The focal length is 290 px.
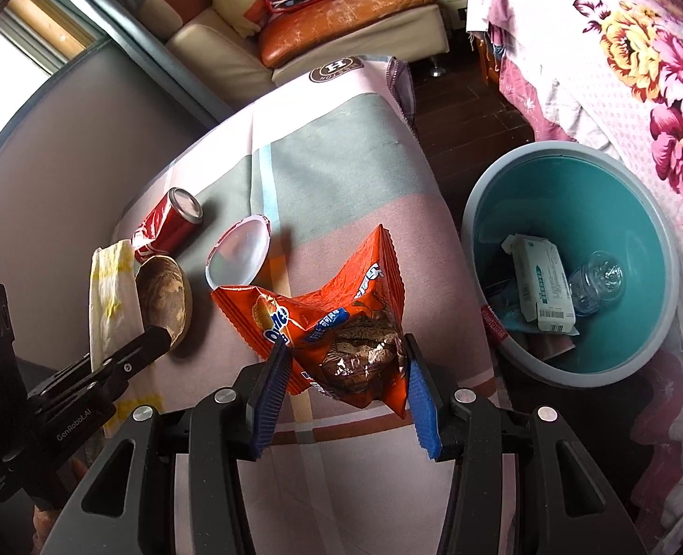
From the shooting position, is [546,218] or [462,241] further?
[546,218]

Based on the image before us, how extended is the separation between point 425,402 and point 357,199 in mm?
173

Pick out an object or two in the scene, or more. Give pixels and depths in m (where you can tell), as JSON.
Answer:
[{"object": "white plastic lid", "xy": [239, 255], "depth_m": 0.246}, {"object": "orange Ovaltine snack bag", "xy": [332, 311], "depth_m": 0.102}, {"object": "teal trash bin", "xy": [631, 231]}, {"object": "towel", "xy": [108, 287], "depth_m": 0.145}]

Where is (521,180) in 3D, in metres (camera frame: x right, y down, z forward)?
(0.190, -0.101, 0.247)

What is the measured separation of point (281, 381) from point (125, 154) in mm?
880

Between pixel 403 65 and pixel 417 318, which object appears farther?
pixel 403 65

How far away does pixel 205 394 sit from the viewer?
22.1 cm

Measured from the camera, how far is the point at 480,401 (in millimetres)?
71

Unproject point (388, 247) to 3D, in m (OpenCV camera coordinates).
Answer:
(0.019, -0.012, 0.116)

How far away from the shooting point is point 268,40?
738 millimetres

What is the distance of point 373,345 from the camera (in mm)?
103

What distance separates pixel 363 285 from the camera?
0.343 ft

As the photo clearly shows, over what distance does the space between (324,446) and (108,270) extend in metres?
0.188

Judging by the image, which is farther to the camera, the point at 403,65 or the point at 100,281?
the point at 403,65

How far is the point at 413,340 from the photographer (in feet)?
0.358

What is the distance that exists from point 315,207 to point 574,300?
0.333 m

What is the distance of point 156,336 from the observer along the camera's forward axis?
6.08 inches

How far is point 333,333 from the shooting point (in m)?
0.106
